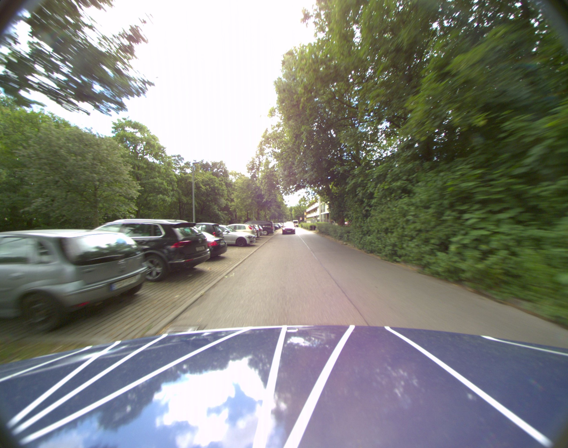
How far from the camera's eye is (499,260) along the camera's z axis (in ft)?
11.7

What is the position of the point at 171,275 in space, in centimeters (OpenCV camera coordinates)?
(-293, 127, 515)

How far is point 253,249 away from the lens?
1294 cm

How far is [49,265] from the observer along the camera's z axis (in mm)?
3476

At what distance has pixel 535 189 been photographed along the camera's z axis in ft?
12.2

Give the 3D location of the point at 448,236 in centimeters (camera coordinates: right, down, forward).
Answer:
(369, 22, 452)

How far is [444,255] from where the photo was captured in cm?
515

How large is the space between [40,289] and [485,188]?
855 centimetres

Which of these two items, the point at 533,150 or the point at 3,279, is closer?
the point at 3,279

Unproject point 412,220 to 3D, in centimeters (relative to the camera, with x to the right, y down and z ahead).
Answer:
(344, -16, 537)

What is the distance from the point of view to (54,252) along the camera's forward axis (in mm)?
2903

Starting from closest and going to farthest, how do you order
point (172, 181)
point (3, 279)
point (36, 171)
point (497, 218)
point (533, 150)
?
point (3, 279) < point (533, 150) < point (497, 218) < point (36, 171) < point (172, 181)

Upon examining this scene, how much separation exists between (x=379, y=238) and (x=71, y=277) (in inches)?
313

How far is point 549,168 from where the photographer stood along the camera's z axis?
122 inches

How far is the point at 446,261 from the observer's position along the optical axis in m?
4.69

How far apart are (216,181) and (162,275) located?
106 feet

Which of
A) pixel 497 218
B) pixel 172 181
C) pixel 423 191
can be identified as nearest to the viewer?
pixel 497 218

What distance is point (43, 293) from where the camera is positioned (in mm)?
2734

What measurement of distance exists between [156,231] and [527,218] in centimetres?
836

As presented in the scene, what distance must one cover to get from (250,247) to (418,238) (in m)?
10.1

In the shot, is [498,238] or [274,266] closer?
[498,238]

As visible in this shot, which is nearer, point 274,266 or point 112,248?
point 112,248

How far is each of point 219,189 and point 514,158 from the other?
1371 inches
